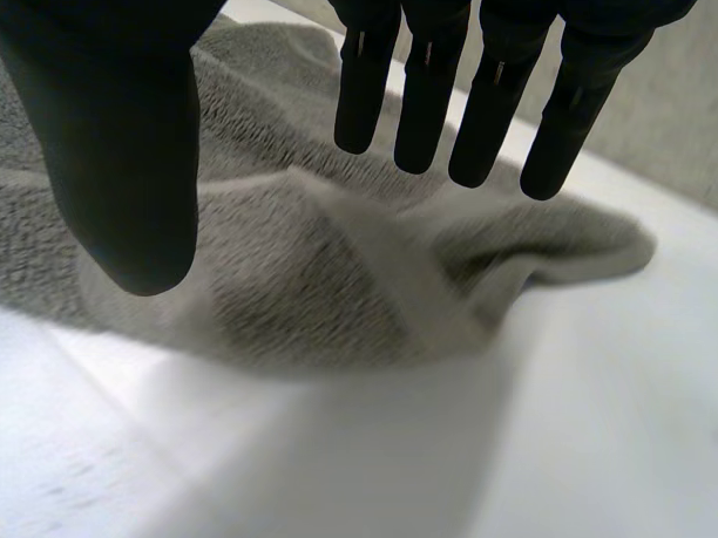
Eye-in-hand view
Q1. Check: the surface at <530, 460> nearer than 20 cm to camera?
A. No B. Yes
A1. B

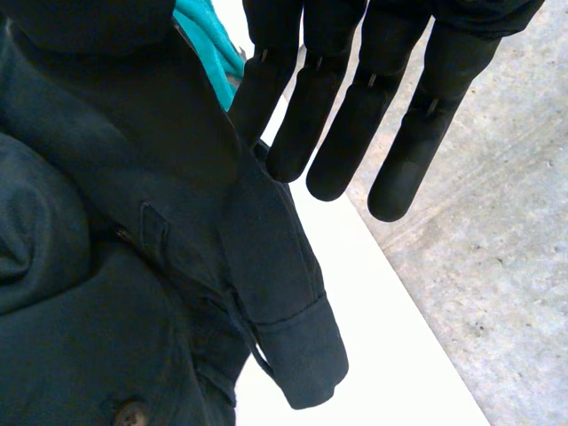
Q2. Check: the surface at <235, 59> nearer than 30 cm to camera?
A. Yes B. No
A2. B

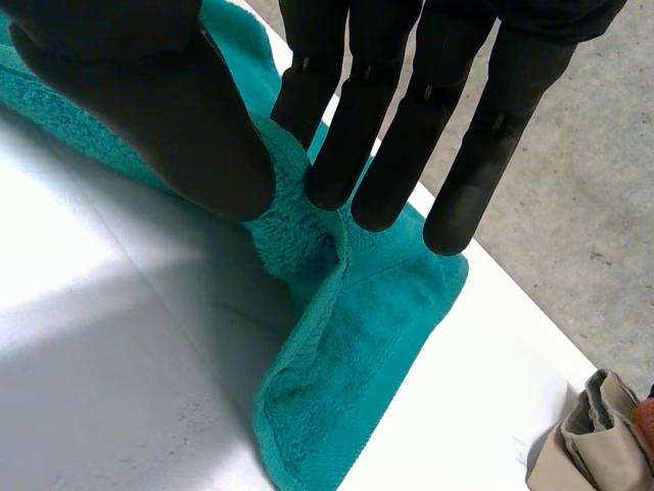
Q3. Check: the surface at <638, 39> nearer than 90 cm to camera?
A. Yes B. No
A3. A

